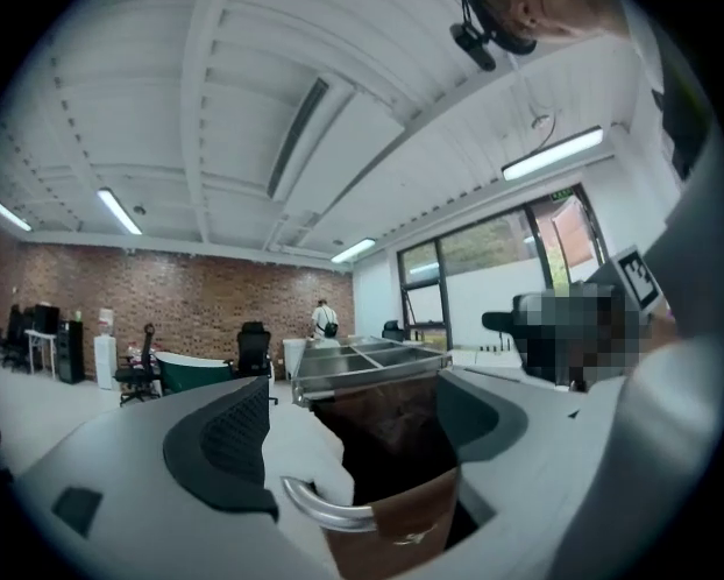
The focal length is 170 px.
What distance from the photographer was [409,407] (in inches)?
14.13

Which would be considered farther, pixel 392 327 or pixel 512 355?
pixel 392 327

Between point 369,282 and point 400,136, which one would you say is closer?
point 400,136

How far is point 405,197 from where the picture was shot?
8.009ft

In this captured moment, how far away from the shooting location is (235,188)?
1740 mm

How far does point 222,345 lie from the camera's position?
266.4 cm

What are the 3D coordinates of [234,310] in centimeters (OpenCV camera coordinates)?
(-242.1, 39.6, 287.8)

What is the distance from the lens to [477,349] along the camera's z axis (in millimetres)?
2569

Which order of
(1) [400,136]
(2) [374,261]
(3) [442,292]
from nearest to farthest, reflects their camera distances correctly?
(1) [400,136] → (3) [442,292] → (2) [374,261]

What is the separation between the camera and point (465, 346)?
9.015ft

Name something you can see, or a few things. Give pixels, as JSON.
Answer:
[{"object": "rail", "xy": [320, 514]}]

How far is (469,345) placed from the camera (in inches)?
105.77

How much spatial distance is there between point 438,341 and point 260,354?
305.4 cm

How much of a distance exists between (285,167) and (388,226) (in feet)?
7.68

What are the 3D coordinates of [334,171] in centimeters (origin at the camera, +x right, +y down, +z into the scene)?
(-25.5, -113.2, 147.6)

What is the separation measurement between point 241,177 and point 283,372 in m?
3.51

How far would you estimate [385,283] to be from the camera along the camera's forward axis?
3.89 meters

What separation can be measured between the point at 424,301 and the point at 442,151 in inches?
101.93
